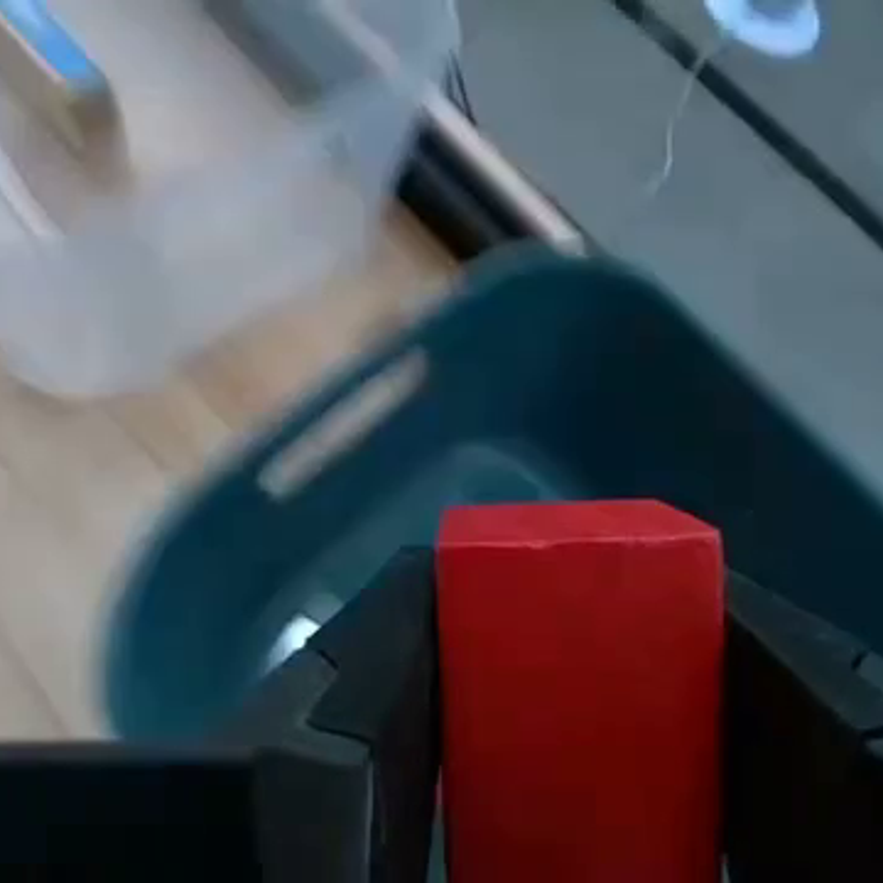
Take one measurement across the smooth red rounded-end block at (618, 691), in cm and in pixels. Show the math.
Physical size ≈ 2.8 cm
Edge pixels: (442, 691), (719, 691)
Apparent size = 719 − 442 = 277 px
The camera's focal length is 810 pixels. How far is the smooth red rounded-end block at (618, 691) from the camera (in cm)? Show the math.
Depth = focal length × physical size ÷ apparent size = 810 × 2.8 ÷ 277 = 8.2 cm
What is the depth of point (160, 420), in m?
0.224
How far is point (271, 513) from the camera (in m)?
0.176
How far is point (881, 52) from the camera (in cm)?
186.5
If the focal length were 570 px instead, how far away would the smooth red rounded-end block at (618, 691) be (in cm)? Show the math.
Depth = focal length × physical size ÷ apparent size = 570 × 2.8 ÷ 277 = 5.8 cm
